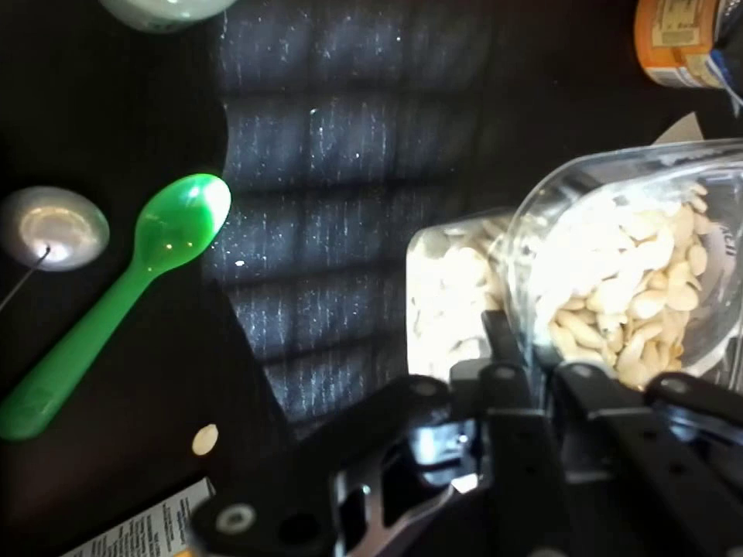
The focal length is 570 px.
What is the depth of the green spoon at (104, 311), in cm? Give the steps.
Actual size ≈ 15.6 cm
Edges: (1, 436), (216, 177)
Size in pixels = √((216 - 1)² + (436 - 177)²) = 337 px
Distance = focal length × actual size / size in pixels = 570 × 15.6 / 337 = 26.4 cm
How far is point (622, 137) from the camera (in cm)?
39.0
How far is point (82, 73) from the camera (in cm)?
24.5
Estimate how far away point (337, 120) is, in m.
0.303
